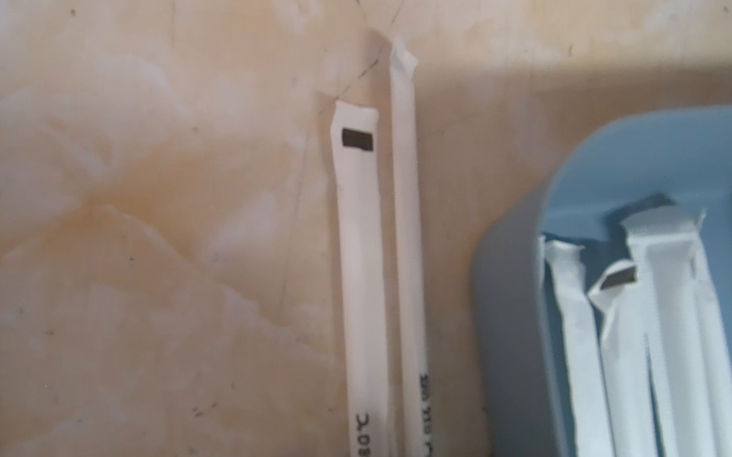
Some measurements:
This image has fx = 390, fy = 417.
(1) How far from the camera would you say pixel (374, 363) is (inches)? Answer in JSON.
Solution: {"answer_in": 4.0}
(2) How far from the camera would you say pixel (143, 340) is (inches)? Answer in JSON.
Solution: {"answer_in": 3.6}
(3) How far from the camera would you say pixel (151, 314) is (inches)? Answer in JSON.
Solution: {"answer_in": 3.7}
